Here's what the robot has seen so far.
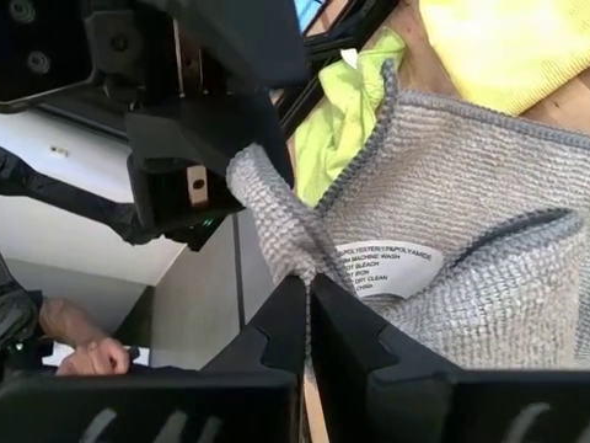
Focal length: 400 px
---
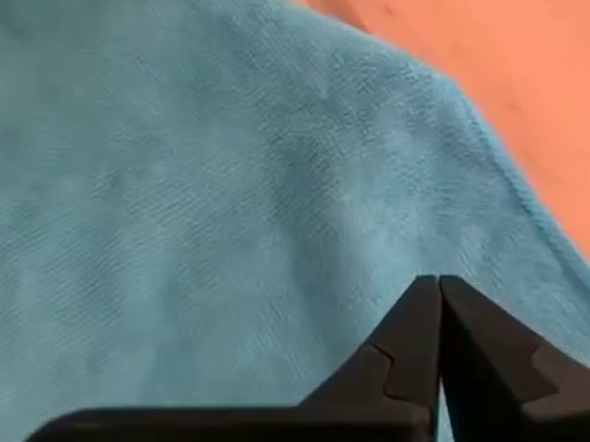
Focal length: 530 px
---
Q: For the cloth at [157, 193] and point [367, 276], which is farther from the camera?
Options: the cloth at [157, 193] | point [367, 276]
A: the cloth at [157, 193]
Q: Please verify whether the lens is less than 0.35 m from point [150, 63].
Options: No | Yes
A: Yes
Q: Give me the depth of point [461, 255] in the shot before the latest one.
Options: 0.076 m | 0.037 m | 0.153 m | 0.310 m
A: 0.153 m
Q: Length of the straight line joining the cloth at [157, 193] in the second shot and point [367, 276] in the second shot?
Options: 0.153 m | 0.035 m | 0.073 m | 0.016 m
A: 0.073 m
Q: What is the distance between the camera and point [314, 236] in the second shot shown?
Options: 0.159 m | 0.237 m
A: 0.159 m
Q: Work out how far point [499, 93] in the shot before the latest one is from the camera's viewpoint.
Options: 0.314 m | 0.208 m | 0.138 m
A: 0.314 m
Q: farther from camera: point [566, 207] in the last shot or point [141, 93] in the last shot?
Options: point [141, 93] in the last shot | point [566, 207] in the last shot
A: point [141, 93] in the last shot
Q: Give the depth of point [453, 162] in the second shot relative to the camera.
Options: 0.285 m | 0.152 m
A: 0.152 m
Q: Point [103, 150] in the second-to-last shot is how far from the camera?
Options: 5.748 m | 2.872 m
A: 2.872 m
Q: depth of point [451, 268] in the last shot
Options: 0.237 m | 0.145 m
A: 0.145 m
